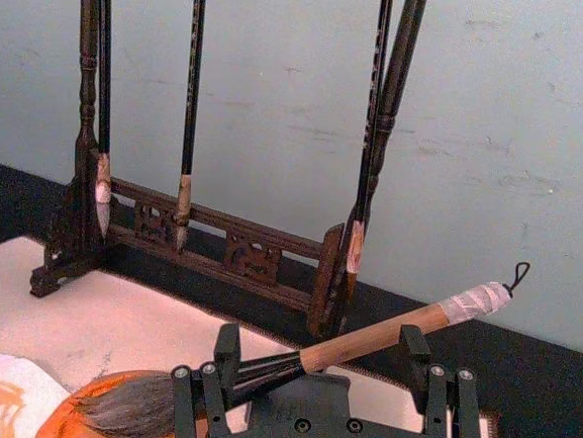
**Quick one: the surface at 371,354 nearer the lens than the brush near 365,343?
Options: No | Yes**
No

**Relative to the camera, is the surface at 485,376 farther off than the surface at 114,378?
Options: Yes | No**
Yes

**Going by depth from the camera, is the surface at 471,193 the nearer one relative to the surface at 21,225?
Options: No | Yes**
Yes

**Along the viewing direction, how far away is the surface at 90,265?
Options: 29 cm | 40 cm**
40 cm

**For this image, determine the depth of the surface at 315,112.
Options: 43 cm | 10 cm | 16 cm | 26 cm**
43 cm

**What's the spatial distance between the surface at 471,193 and the brush near 365,343?
Options: 14 cm | 25 cm | 8 cm | 4 cm**
25 cm

**need distance the surface at 315,112 to the surface at 90,265
Options: 19 cm | 28 cm | 13 cm**
28 cm

